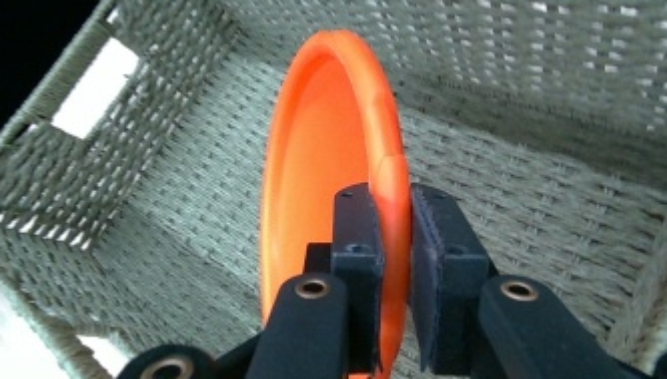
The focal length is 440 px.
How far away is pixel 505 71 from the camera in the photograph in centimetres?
26.0

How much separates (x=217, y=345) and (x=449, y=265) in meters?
0.274

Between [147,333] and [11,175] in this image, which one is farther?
[11,175]

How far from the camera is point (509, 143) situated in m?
0.275

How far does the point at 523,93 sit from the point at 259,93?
21.8 cm

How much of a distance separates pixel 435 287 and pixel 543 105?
23.7 centimetres

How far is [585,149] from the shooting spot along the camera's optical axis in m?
0.254

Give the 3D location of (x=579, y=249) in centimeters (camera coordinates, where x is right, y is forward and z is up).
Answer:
(13.7, 23.7, -3.3)

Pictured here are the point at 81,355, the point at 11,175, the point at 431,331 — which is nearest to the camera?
the point at 431,331

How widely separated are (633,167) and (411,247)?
0.215 m

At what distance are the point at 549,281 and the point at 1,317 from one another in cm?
48.0

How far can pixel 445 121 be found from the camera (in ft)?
0.982

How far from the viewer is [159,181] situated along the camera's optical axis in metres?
0.392

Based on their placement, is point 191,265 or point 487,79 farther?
point 191,265

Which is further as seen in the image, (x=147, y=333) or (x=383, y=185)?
(x=147, y=333)

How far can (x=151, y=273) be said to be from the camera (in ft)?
1.170

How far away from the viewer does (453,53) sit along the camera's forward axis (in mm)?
272

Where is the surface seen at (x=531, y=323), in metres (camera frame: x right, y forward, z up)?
(0.028, 0.060, -0.019)

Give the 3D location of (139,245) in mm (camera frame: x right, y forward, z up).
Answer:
(-164, 373, -47)

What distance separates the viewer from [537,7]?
20.3 cm

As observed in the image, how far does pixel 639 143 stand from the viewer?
0.243 meters

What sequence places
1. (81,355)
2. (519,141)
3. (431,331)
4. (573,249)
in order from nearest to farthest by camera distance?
(431,331), (81,355), (573,249), (519,141)

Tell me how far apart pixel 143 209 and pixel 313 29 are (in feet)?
0.702
